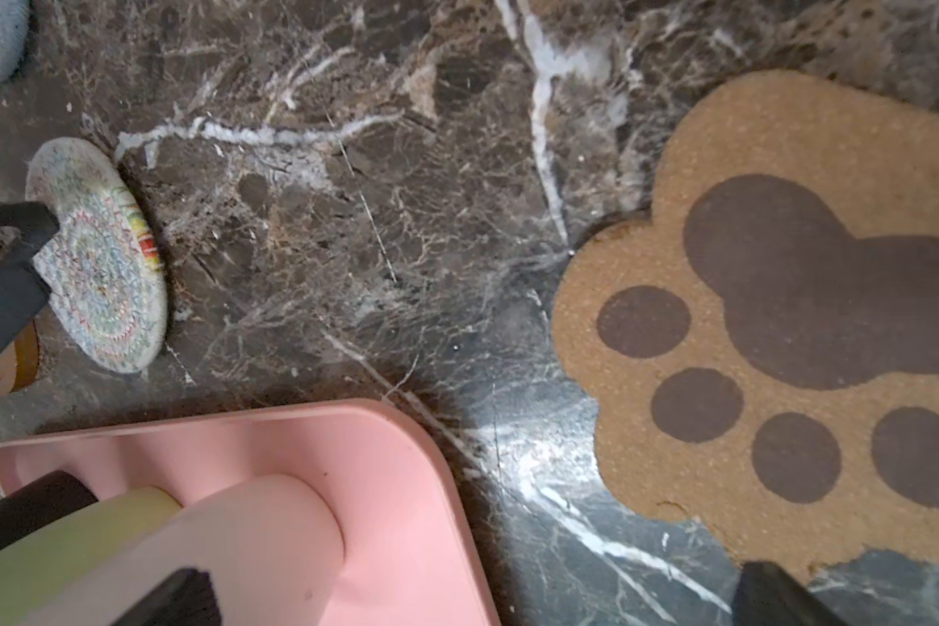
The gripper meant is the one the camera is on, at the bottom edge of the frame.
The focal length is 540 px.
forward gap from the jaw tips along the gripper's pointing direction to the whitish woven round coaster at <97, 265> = 17.3 cm
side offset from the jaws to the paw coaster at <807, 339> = 8.0 cm right
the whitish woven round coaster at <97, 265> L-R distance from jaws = 18.3 cm left
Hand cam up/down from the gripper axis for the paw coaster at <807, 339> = Up
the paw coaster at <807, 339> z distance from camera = 13.2 cm
